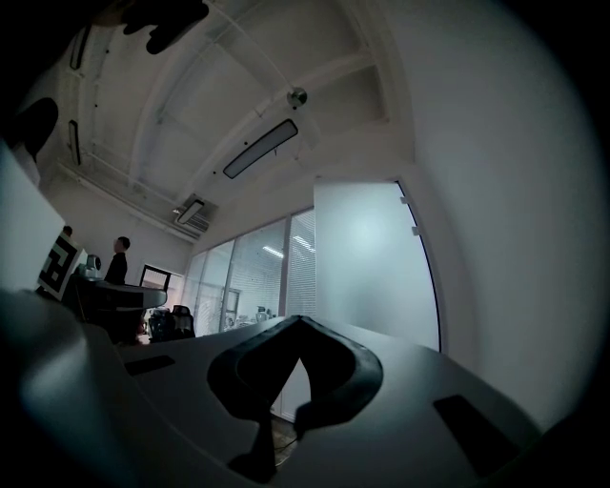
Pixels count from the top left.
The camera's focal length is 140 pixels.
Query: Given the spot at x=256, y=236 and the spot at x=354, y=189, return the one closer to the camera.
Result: Pretty sure it's the spot at x=354, y=189.
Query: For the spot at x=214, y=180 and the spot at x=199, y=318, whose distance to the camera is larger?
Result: The spot at x=214, y=180, it's more distant.
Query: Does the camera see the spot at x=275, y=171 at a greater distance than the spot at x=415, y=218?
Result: yes
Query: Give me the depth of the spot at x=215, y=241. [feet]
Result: That's 9.3 ft.
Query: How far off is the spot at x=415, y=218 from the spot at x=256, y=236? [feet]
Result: Looks like 6.4 ft.
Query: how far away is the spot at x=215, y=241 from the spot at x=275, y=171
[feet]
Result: approx 6.4 ft
